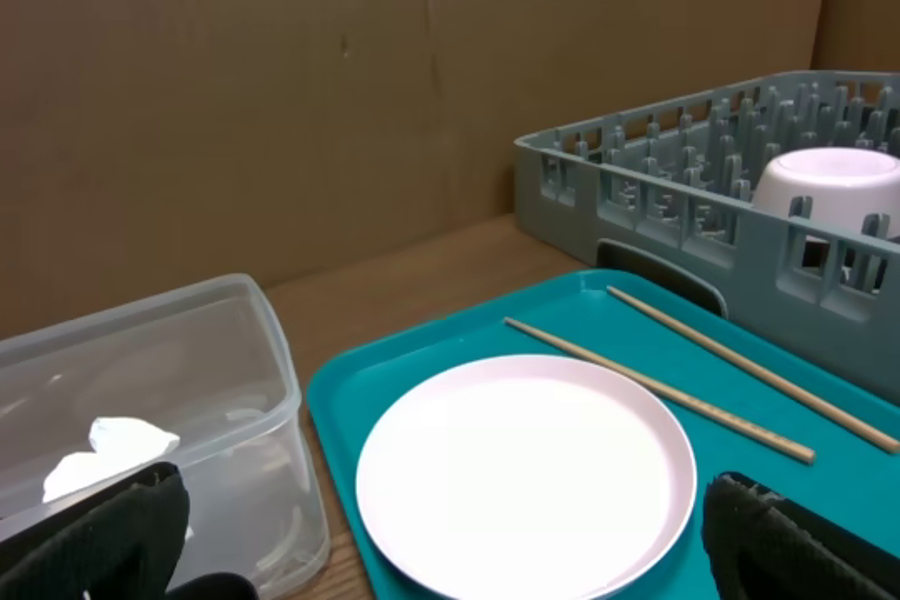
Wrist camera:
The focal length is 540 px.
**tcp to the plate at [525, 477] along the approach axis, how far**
Around 16.6 cm.

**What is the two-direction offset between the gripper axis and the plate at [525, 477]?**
4.5 cm to the right; 15.7 cm down.

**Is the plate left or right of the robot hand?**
Right.

